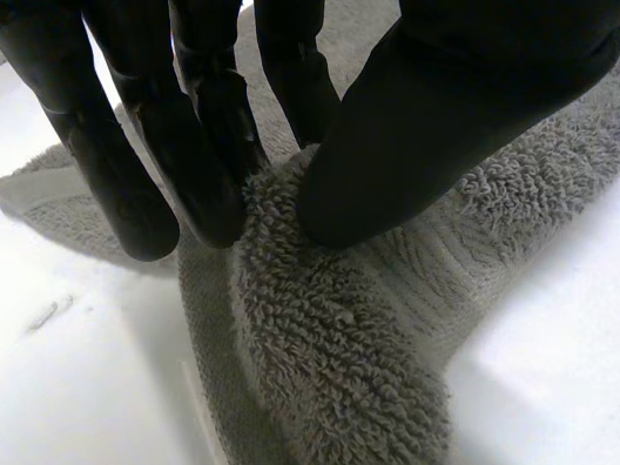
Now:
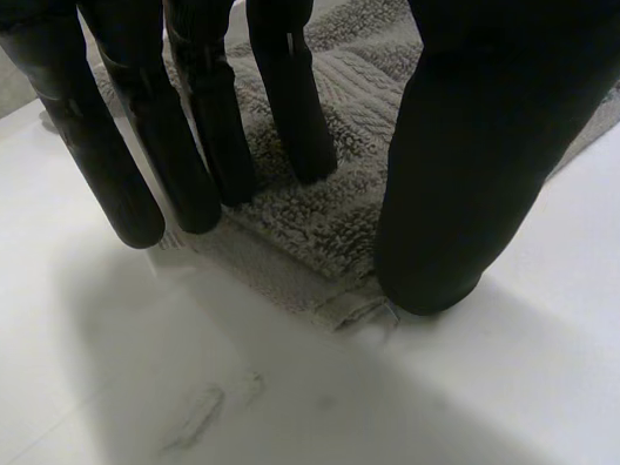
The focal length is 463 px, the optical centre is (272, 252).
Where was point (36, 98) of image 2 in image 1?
[5, 63]
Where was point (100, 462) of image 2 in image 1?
out of view
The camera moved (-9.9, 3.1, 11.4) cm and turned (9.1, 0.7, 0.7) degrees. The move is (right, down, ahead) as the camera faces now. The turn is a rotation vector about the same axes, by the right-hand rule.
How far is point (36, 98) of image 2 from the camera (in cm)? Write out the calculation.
Same point in image 1: (5, 63)
Lens distortion: small
Corrected for the turn = (5, 63) rotated by (-9.1, -0.7, -0.7) degrees = (9, 146)
Shift in y = 146 − 98 = 48 px
Pixels from centre = 146 − 252 = -106 px
Depth = (focal length × move down − pixels from centre × move ahead) / shift = (463 × 3.1 − (-106) × 11.4) / 48 = (1435.3 − (-1208.4)) / 48 = 2643.7 / 48 = 55.1 cm
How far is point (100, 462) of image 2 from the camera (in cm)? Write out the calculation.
Same point in image 1: out of view, so can't triangulate
Depth ≈ 10.2 cm
